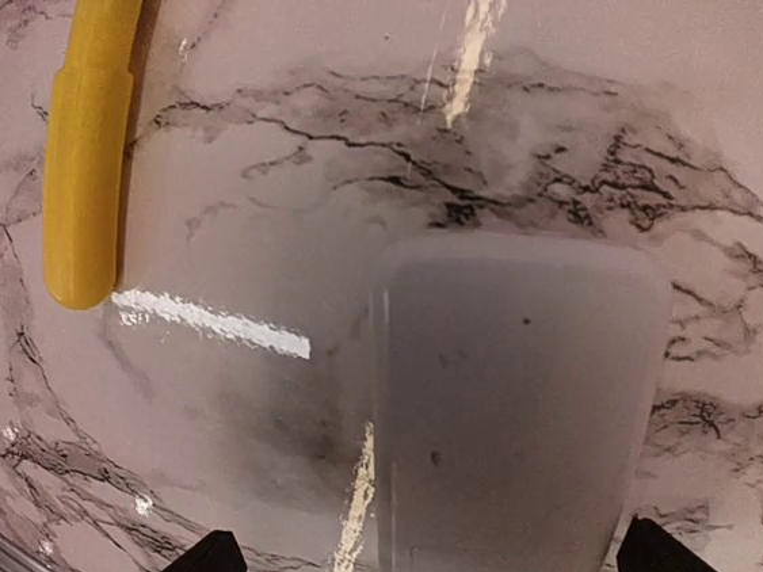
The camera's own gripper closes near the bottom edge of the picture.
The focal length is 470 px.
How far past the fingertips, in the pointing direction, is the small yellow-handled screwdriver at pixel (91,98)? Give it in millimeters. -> About 24 mm, forward only.
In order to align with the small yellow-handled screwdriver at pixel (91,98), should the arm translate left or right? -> Left!
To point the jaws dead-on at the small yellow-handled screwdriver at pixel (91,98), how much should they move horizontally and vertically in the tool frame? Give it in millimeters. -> Move 71 mm to the left and 97 mm up.
